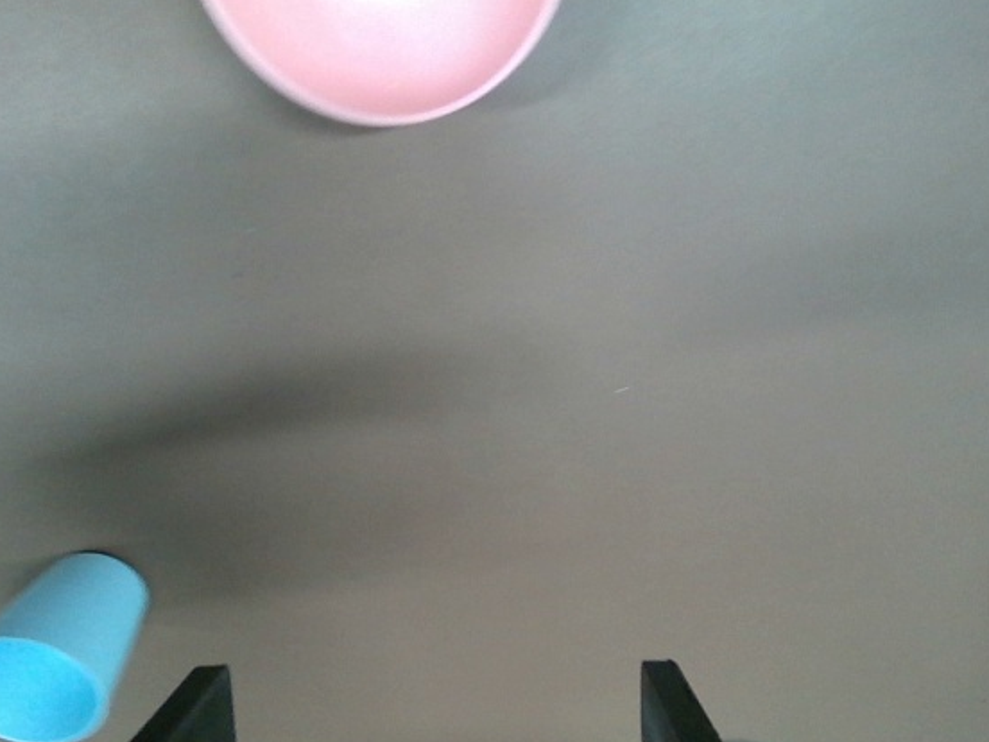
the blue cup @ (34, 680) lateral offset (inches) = left: 9
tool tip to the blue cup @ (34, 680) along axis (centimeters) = 20
